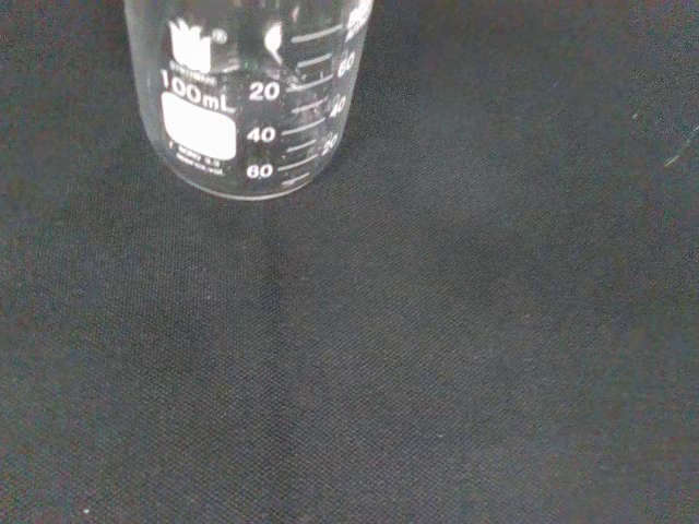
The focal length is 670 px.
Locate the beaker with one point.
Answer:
(247, 98)

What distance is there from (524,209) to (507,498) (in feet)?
0.253

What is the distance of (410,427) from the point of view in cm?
14.2

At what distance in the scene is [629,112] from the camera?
0.682 feet

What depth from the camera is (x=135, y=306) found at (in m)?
0.145

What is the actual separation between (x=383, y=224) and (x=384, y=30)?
0.239 feet

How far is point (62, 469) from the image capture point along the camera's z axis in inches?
4.94

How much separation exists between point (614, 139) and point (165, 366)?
0.145 metres

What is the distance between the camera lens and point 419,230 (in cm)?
17.0

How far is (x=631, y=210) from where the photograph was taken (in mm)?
187

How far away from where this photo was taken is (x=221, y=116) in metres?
0.137

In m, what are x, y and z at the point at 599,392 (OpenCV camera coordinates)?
(0.057, 0.030, 0.155)

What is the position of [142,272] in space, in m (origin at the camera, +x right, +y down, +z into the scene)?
(-0.047, 0.002, 0.149)

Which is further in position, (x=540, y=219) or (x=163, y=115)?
(x=540, y=219)

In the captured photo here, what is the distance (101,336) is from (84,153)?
0.049m

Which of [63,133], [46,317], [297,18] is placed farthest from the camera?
[63,133]

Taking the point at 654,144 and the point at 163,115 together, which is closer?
the point at 163,115

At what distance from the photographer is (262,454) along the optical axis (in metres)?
0.134
